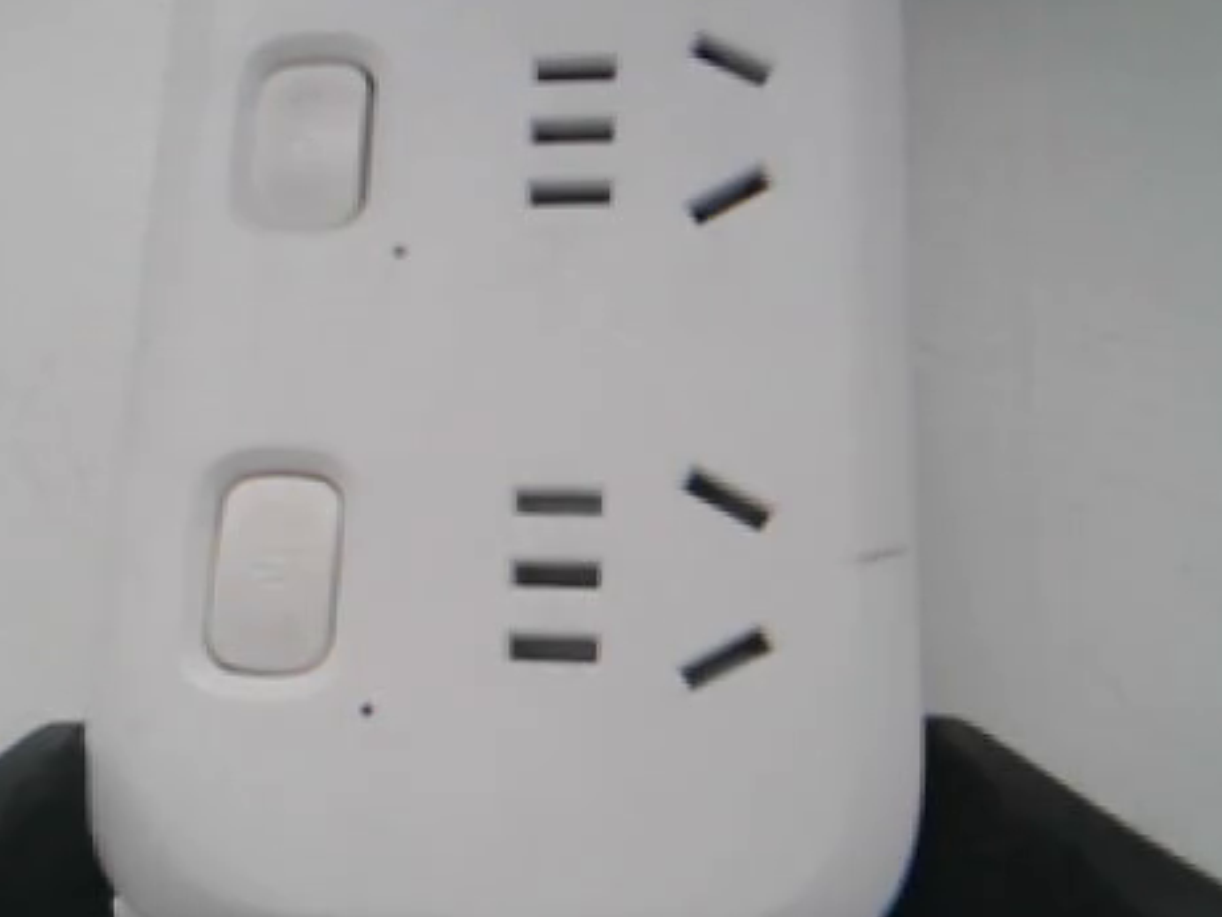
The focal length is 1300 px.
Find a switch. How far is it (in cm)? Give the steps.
Pixel: (279, 526)
Edge pixels: (264, 674), (284, 476)
Size in pixels = √((284 − 264)² + (674 − 476)²) = 199 px
Actual size ≈ 1.7 cm
Distance = focal length × actual size ÷ size in pixels = 1300 × 1.7 ÷ 199 = 11.1 cm
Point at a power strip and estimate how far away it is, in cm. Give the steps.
Pixel: (510, 666)
Edge pixels: (128, 463), (907, 463)
Size in pixels = 907 − 128 = 779 px
Actual size ≈ 6.9 cm
Distance = focal length × actual size ÷ size in pixels = 1300 × 6.9 ÷ 779 = 11.5 cm
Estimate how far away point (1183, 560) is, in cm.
13.7
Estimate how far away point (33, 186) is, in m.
0.16
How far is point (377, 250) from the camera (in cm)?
11.8
